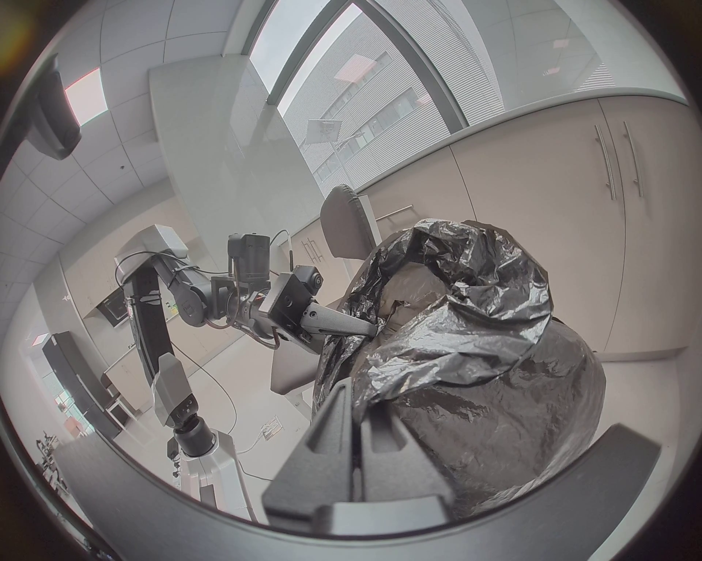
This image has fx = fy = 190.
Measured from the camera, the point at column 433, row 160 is 16.1 inches away.
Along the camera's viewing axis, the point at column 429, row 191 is 18.4 inches out.
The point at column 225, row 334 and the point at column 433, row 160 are 114.1 inches apart.
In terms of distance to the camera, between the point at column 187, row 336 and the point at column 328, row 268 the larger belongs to the point at column 187, row 336.
